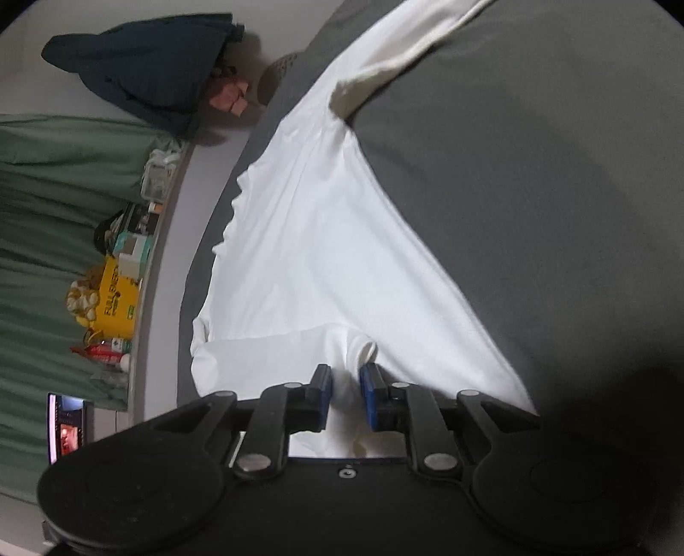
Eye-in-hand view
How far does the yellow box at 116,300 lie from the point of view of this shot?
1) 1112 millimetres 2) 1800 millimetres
1)
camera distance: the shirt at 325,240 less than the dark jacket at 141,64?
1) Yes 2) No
1)
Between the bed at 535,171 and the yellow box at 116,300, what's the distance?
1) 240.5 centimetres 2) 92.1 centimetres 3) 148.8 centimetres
3)
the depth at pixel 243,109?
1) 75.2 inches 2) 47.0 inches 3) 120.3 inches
2)
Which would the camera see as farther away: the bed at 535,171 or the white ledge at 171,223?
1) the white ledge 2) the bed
1)
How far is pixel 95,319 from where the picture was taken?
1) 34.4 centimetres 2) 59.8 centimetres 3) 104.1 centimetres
3)
